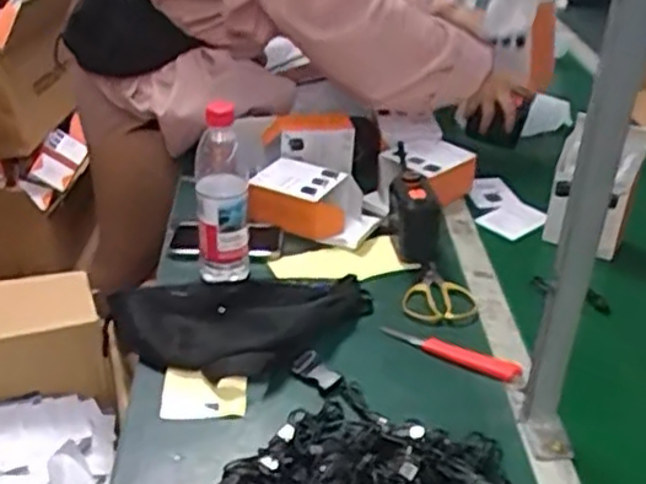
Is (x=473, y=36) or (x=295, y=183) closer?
(x=295, y=183)

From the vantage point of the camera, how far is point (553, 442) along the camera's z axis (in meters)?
0.77

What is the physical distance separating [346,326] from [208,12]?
553 millimetres

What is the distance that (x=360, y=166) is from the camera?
1.24m

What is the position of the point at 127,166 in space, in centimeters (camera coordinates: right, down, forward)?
(-33.2, -12.8, 134.7)

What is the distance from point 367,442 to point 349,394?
0.390 ft

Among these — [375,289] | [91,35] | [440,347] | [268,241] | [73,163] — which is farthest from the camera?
[73,163]

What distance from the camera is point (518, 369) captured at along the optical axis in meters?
0.85

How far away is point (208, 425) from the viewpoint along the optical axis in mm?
799

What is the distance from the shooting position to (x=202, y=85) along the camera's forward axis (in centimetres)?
125.3

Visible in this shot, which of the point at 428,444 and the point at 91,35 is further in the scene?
the point at 91,35

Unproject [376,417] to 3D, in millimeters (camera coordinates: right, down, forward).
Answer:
(53, 172, 779)

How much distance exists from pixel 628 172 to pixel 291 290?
0.45m

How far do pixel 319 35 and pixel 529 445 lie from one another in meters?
0.65

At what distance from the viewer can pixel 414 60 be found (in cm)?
111.2

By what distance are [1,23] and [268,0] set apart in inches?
47.57

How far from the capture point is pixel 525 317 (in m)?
1.04

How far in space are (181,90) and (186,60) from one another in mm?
49

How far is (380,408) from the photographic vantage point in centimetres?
80.2

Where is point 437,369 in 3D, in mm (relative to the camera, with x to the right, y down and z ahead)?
(126, 139, 870)

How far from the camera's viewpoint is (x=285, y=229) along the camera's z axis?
1.09 meters

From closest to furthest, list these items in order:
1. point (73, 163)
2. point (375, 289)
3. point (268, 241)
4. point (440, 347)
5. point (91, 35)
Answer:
1. point (440, 347)
2. point (375, 289)
3. point (268, 241)
4. point (91, 35)
5. point (73, 163)

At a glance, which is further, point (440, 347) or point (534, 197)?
point (534, 197)
